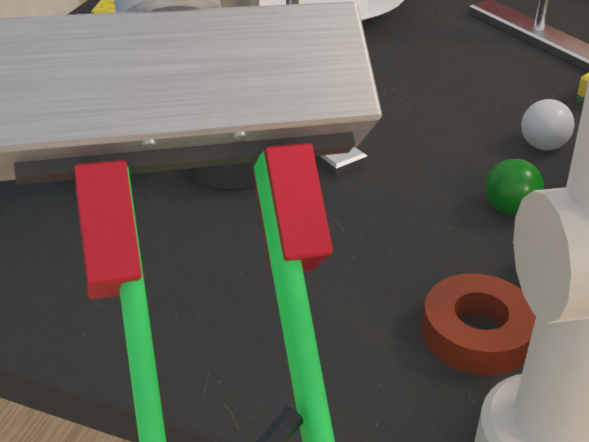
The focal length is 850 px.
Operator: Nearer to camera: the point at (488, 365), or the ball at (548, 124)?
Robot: The point at (488, 365) is closest.
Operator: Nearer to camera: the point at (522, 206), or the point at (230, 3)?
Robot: The point at (522, 206) is closest.
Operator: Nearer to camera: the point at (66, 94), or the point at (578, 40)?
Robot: The point at (66, 94) is closest.
